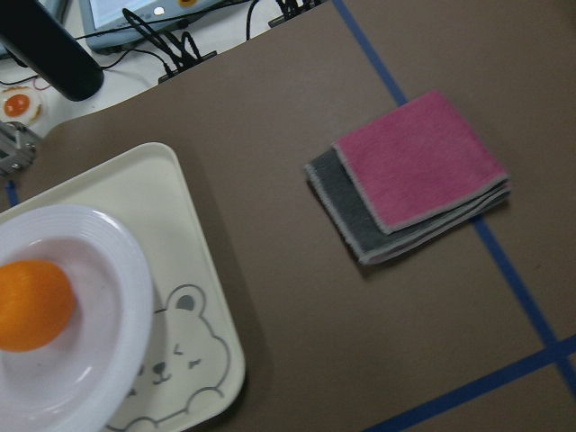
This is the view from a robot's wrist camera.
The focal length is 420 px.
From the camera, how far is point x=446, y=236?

about 32.6 centimeters

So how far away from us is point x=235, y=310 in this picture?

about 34.3 centimeters

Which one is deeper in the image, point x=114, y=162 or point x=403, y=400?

point x=114, y=162

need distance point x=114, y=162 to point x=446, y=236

about 32.1 centimeters

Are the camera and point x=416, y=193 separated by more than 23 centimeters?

yes

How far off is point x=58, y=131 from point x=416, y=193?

about 39.6 centimeters

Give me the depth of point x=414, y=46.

about 40.8 centimeters

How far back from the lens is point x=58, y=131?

about 47.0 centimeters

